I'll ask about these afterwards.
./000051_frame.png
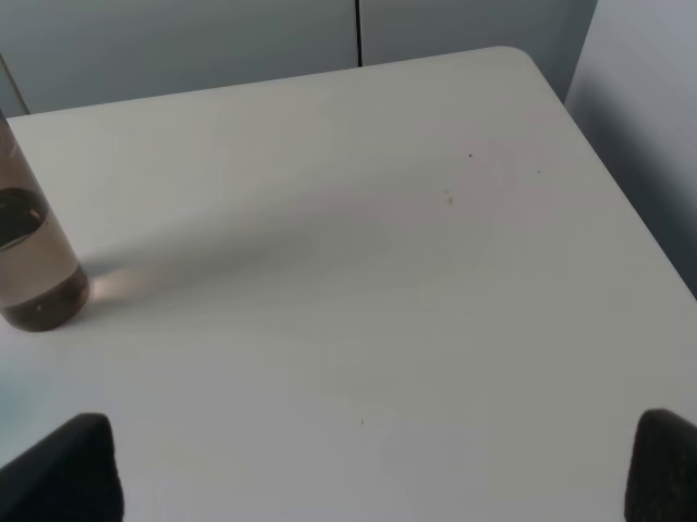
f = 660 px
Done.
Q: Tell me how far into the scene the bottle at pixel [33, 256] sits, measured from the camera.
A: Around 421 millimeters.
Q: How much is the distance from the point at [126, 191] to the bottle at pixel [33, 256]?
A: Around 143 millimeters.
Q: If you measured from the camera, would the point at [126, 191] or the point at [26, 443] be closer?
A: The point at [26, 443].
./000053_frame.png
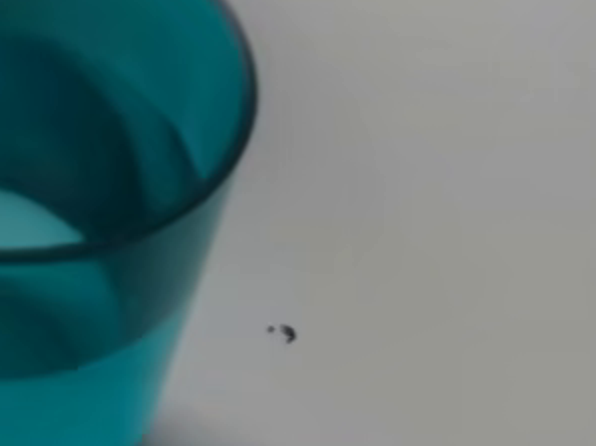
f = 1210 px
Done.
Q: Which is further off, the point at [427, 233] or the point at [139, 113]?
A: The point at [427, 233].
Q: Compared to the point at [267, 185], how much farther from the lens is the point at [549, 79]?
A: Around 50 millimeters.
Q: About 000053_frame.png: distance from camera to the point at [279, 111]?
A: Around 307 millimeters.
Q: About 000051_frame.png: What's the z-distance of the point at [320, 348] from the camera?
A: Around 442 millimeters.
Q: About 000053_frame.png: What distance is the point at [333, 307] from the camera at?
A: Around 274 millimeters.
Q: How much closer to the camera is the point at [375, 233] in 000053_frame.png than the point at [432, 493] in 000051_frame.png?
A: 77 millimeters.
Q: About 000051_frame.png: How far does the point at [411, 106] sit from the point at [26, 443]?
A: Around 419 millimeters.
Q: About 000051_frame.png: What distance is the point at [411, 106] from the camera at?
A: Around 621 millimeters.
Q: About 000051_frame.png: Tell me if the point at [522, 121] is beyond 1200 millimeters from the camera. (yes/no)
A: No.
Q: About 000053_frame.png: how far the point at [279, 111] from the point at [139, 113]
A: Around 109 millimeters.
